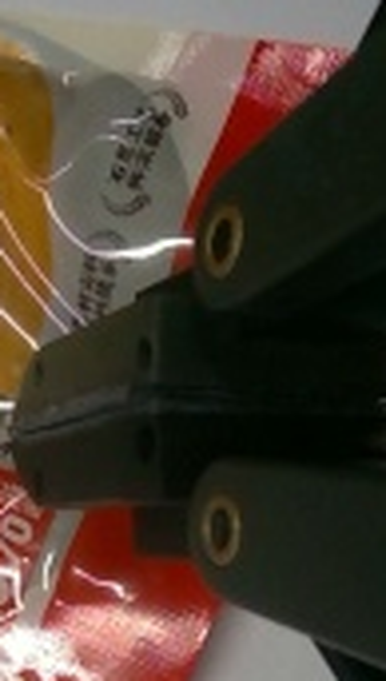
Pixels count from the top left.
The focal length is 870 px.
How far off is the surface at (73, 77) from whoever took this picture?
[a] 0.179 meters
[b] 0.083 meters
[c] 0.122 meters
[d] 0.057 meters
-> c
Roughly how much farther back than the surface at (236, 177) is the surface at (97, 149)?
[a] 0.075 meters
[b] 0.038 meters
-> b
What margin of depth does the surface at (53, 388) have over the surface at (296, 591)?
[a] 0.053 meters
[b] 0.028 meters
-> b
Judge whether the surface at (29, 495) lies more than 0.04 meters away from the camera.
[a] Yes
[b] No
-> a
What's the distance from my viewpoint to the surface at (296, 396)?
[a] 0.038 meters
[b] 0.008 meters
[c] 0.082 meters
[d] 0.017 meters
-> c
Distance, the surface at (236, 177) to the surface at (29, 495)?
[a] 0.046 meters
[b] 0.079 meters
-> a
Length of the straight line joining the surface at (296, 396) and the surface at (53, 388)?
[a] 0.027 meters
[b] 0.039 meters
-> a
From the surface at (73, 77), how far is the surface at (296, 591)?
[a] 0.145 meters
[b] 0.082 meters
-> b
